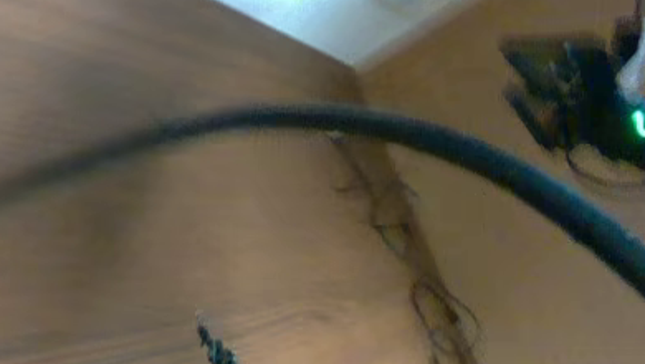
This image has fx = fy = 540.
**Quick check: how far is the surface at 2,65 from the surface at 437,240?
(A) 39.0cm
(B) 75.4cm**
(B)

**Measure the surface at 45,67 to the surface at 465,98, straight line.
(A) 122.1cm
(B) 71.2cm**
(B)

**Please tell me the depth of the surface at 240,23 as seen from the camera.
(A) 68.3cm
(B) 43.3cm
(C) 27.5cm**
(A)

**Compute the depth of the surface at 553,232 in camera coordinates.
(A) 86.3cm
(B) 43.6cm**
(A)

